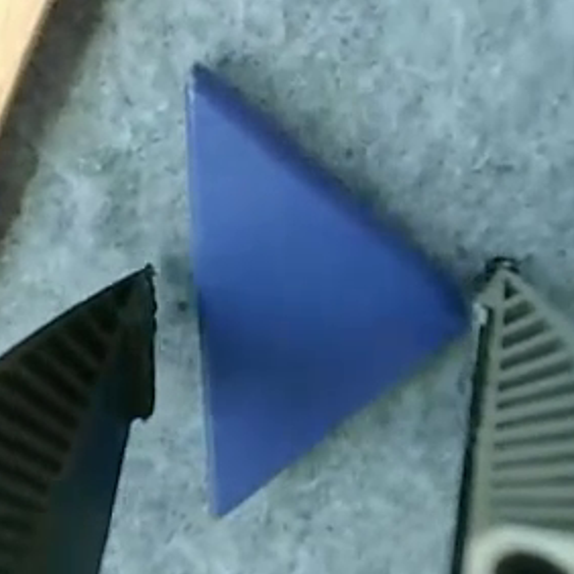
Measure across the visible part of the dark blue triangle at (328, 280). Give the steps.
True size: about 3.3 cm
Opposite edges: (196, 291), (447, 271)
Apparent size = sqrt((447 - 196)^2 + (291 - 271)^2) = 252 px
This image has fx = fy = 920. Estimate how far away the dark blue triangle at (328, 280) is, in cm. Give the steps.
Depth = focal length * true size / apparent size = 920 * 3.3 / 252 = 12.0 cm
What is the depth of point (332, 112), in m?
0.114
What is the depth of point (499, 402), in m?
0.095
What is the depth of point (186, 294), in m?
0.125
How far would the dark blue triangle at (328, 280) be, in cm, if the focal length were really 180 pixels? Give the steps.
Depth = focal length * true size / apparent size = 180 * 3.3 / 252 = 2.4 cm
